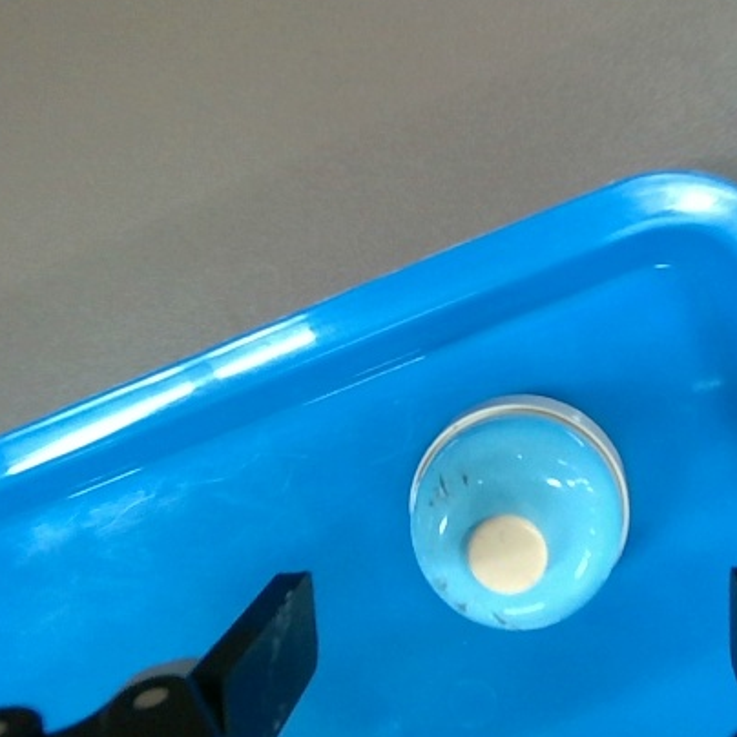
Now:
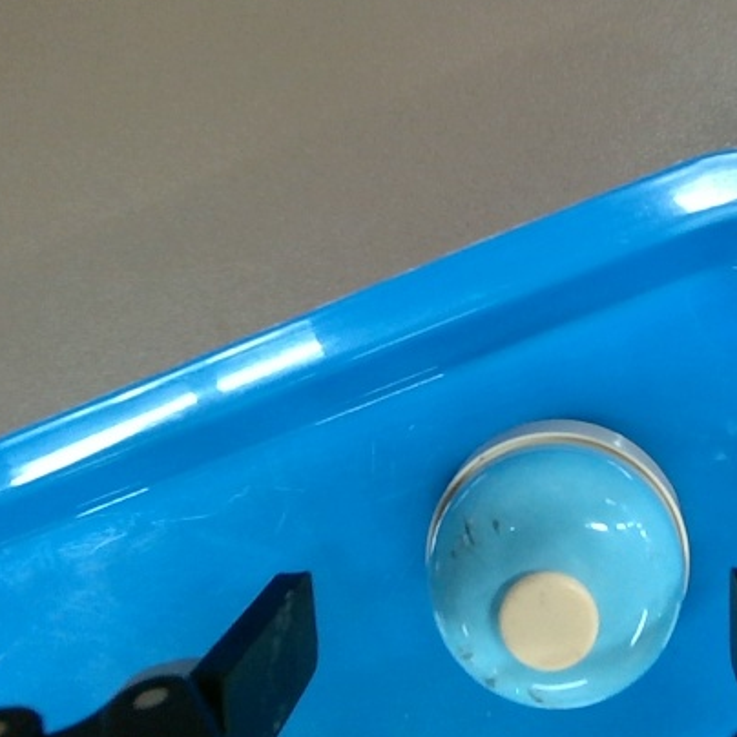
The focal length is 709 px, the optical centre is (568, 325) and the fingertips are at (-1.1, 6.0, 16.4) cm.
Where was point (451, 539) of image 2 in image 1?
[429, 491]
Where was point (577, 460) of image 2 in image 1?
[534, 427]
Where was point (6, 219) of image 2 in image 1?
[44, 226]
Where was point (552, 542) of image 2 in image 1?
[510, 492]
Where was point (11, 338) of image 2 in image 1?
[52, 329]
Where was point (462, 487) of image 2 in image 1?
[439, 450]
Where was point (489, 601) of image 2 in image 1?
[460, 540]
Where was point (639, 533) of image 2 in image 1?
[586, 488]
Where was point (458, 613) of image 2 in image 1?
[435, 551]
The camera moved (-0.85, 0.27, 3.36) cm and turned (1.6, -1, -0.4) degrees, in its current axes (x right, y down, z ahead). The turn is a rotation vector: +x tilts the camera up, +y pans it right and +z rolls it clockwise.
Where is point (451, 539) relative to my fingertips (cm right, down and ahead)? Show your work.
Match in image 1: (429, 491)
Lens distortion: small
Without the rotation = (429, 491) rotated by (-1.6, 1, 0.4) degrees = (440, 511)
Parallax in y = 511 - 539 = -28 px
Pixels from centre = 511 - 325 = 186 px
Depth = (focal length × move down - pixels from centre × move ahead) / parallax = (709 × 0.27 - 186 × 3.36) / (-28) = (191.43 - 624.96) / (-28) = -433.53 / (-28) = 15.5 cm
Right of the camera = (x - centre x) × depth / focal length = (451 - 568) × 15.5 / 709 = -2.6 cm
Down from the camera = (y - centre y) × depth / focal length = (539 - 325) × 15.5 / 709 = 4.7 cm
From the fingertips = (right, down, depth) - fingertips = (-2.6, 4.7, 15.5) - (-1.1, 6.0, 16.4) = (-1.5, -1.3, -0.9) cm
Between the fingers? maybe
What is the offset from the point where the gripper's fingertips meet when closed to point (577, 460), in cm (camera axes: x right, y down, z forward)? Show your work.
Match in image 1: (534, 427)
Lens distortion: small
Without the rotation = (534, 427) rotated by (-1.6, 1, 0.4) degrees = (545, 447)
Parallax in x = 545 - 577 = -32 px
Pixels from centre = 545 - 568 = -23 px
Depth = (focal length × move right - pixels from centre × move ahead) / parallax = (709 × (-0.85) - (-23) × 3.36) / (-32) = (-602.65 - (-77.28)) / (-32) = -525.37 / (-32) = 16.4 cm
Right of the camera = (x - centre x) × depth / focal length = (577 - 568) × 16.4 / 709 = 0.2 cm
Down from the camera = (y - centre y) × depth / focal length = (460 - 325) × 16.4 / 709 = 3.1 cm
From the fingertips = (right, down, depth) - fingertips = (0.2, 3.1, 16.4) - (-1.1, 6.0, 16.4) = (1.3, -2.9, 0.0) cm
Between the fingers? no
